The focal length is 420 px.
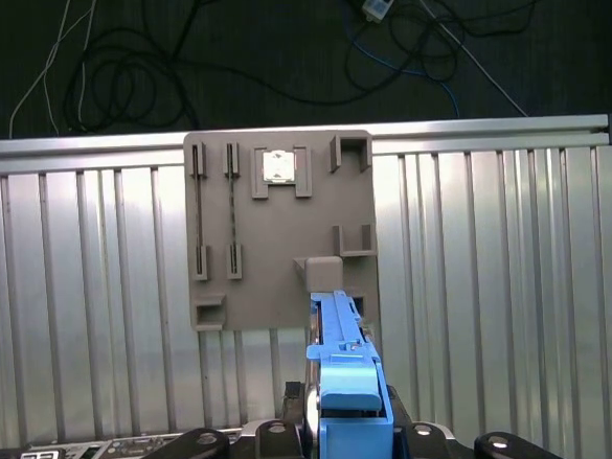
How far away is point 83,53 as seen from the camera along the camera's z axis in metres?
1.279

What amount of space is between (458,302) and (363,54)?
1.069m

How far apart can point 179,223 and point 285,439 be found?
0.388 metres

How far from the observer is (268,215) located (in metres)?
0.456

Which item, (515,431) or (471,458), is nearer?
(471,458)

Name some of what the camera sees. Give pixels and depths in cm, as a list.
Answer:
- ribbed metal table (497, 298): 48.2 cm
- matte grey slotted plate (268, 246): 45.6 cm
- disk (340, 344): 13.4 cm

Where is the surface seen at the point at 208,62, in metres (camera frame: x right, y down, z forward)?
(-0.303, -0.520, 1.296)

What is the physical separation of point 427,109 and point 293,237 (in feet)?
3.450

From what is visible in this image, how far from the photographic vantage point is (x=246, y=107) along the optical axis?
1.300 m

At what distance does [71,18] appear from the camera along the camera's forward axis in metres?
1.281

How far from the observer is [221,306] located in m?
0.440

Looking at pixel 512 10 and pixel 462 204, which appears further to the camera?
pixel 512 10

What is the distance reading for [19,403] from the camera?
1.459 ft

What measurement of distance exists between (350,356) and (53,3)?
158.0 cm

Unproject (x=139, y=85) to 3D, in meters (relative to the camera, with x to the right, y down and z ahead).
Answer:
(-0.514, -0.446, 1.284)

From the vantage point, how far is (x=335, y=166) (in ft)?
1.435

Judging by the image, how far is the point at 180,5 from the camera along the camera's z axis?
129.5cm

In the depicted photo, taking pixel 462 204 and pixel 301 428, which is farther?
pixel 462 204
